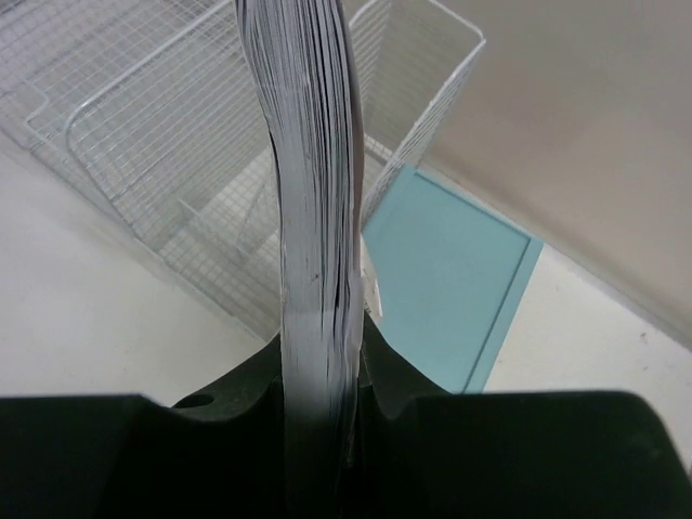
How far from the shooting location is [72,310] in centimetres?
48.4

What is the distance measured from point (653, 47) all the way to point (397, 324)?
0.313m

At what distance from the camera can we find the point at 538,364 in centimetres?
54.0

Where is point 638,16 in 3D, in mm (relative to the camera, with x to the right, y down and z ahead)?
(233, -194, 338)

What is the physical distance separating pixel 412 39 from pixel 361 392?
0.446 metres

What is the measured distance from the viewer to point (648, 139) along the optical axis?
41.1 centimetres

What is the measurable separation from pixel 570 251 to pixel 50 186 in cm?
69.3

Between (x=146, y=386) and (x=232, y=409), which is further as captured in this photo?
(x=146, y=386)

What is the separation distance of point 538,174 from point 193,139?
40.9 cm

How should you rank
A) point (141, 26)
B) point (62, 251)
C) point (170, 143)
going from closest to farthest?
point (170, 143) < point (62, 251) < point (141, 26)

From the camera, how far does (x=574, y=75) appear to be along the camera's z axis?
1.322ft

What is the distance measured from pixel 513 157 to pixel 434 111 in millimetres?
196

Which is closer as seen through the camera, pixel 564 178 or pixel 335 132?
pixel 335 132

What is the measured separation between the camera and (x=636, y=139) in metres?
0.417

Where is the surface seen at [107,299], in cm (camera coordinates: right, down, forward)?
(-27.6, 4.6, 49.3)

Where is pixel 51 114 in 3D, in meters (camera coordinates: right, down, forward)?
(-0.390, -0.192, 0.563)

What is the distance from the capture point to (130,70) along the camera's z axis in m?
0.301

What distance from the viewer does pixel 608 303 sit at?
0.586m

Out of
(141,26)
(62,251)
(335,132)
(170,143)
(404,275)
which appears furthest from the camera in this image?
(141,26)

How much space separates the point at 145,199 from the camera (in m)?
0.439

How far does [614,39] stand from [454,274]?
24.2cm

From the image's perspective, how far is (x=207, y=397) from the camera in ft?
0.249

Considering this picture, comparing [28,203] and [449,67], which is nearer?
[449,67]
